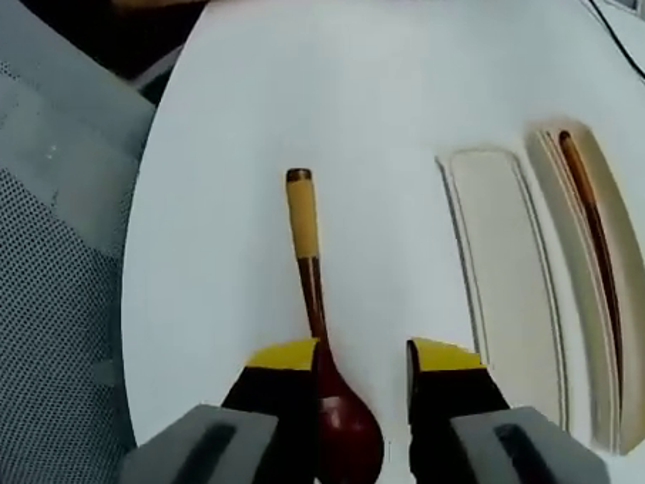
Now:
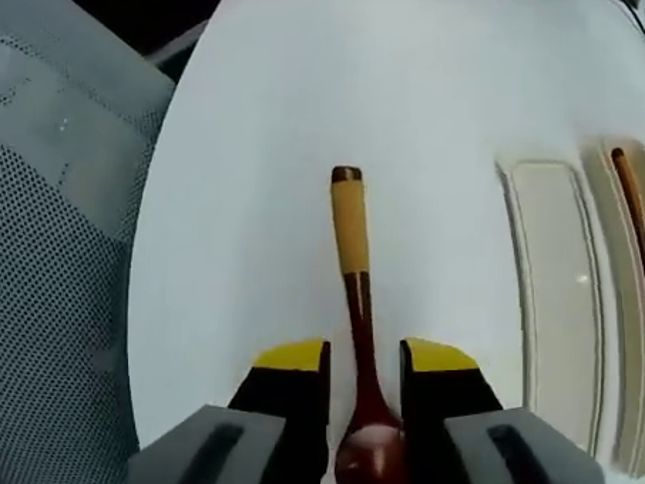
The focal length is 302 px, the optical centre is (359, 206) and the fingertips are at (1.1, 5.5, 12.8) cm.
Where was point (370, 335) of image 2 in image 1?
[322, 311]
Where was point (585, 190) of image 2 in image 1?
[528, 173]
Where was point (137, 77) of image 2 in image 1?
[120, 102]
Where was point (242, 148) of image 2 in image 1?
[214, 161]
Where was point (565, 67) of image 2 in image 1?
[512, 62]
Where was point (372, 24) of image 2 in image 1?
[325, 40]
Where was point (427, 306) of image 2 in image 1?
[375, 288]
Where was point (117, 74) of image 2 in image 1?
[101, 100]
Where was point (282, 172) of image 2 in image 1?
[248, 180]
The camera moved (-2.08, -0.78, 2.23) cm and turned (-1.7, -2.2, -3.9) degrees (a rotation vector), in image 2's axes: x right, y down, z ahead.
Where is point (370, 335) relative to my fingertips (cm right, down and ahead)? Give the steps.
Same point in image 1: (322, 311)
Lens distortion: too large to triangulate
Estimated depth ≈ 12.8 cm
Right of the camera ≈ 0.5 cm
Down from the camera ≈ 5.9 cm
From the fingertips = (right, down, depth) - fingertips = (0.5, 5.9, 12.8) - (1.1, 5.5, 12.8) = (-0.6, 0.4, 0.0) cm
Between the fingers? yes
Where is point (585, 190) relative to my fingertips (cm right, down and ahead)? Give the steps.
Same point in image 1: (528, 173)
Lens distortion: too large to triangulate
Estimated depth ≈ 15.2 cm
Right of the camera ≈ 14.4 cm
Down from the camera ≈ -1.0 cm
From the fingertips = (right, down, depth) - fingertips = (14.4, -1.0, 15.2) - (1.1, 5.5, 12.8) = (13.3, -6.5, 2.4) cm
Between the fingers? no
